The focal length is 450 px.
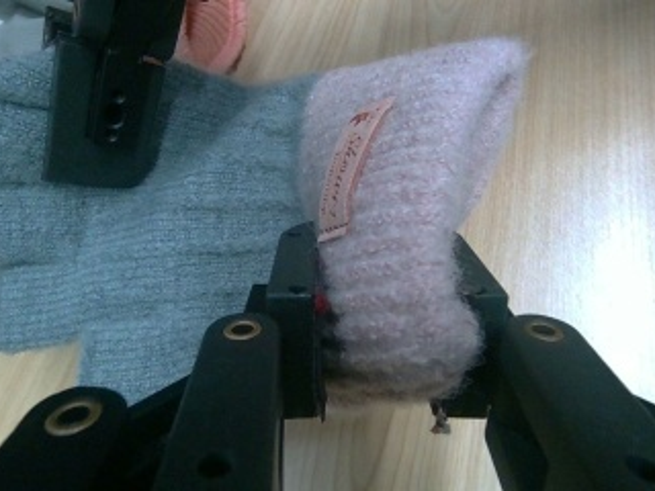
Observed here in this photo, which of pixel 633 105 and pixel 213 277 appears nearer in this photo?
pixel 213 277

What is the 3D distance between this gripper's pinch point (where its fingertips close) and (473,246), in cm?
7.1

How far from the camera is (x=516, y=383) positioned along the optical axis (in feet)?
0.213

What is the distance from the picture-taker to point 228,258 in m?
0.124

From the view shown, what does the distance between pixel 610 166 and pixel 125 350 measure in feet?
0.588

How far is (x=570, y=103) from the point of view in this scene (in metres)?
0.183

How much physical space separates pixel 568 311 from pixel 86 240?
0.154m

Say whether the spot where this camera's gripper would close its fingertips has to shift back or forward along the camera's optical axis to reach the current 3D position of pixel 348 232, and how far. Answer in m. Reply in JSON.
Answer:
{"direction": "back", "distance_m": 0.028}

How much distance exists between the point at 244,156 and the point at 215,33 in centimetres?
13.2

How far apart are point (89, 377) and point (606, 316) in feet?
0.532

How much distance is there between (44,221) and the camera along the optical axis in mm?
119

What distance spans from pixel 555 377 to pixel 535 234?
0.115 metres

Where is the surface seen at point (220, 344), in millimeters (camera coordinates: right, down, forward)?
(-16, 15, 66)

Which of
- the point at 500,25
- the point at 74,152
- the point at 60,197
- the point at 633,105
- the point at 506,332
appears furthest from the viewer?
the point at 500,25

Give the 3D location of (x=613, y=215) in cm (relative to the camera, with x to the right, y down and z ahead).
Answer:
(10.3, -1.1, 16.0)

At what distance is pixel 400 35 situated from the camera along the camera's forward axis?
0.221 metres

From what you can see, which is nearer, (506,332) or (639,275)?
(506,332)

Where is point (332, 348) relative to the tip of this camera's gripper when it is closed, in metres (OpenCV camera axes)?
(-0.008, 0.012, -0.029)

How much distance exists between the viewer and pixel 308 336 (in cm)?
7.4

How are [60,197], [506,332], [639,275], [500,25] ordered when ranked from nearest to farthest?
[506,332]
[60,197]
[639,275]
[500,25]

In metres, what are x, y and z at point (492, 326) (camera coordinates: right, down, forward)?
(0.028, 0.014, 0.075)

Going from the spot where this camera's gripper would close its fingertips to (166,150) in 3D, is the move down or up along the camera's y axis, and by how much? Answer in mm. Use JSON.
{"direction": "up", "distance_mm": 36}

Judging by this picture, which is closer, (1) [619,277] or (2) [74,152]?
(2) [74,152]

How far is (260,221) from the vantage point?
0.416ft

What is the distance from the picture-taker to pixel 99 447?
5.0cm

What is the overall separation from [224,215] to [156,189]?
2.3cm

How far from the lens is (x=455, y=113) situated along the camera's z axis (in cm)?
8.2
